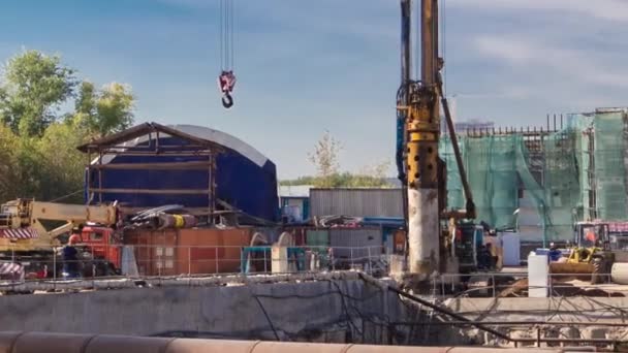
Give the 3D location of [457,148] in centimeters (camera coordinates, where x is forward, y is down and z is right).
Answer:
(3597, -100, 504)

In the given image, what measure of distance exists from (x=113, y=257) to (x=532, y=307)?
39.5ft

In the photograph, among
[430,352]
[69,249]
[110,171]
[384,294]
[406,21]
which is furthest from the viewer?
[110,171]

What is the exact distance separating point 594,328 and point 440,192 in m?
7.76

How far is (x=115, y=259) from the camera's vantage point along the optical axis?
29.1 m

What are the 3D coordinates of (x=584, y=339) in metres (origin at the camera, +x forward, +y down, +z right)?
(26.30, 4.19, 6.95)

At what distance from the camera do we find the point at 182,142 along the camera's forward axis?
133ft

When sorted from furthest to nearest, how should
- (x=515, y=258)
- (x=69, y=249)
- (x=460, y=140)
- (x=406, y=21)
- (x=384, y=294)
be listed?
(x=460, y=140) → (x=515, y=258) → (x=406, y=21) → (x=384, y=294) → (x=69, y=249)

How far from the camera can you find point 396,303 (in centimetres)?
2947

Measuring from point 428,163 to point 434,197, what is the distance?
114 centimetres

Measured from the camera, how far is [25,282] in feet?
54.6

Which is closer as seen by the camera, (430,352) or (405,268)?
(430,352)

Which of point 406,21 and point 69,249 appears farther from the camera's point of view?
point 406,21

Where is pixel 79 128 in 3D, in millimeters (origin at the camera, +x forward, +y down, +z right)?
(74562, -3504, -17145)

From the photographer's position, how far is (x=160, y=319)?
1875 cm

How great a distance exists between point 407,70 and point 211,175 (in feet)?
28.8

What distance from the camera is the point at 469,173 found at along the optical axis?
222 ft

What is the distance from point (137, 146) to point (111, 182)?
300 centimetres

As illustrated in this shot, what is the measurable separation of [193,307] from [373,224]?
26959mm

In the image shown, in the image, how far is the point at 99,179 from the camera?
4091 centimetres

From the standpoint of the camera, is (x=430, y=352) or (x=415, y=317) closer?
(x=430, y=352)

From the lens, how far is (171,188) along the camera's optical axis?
140 ft

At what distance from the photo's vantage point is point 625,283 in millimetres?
31719
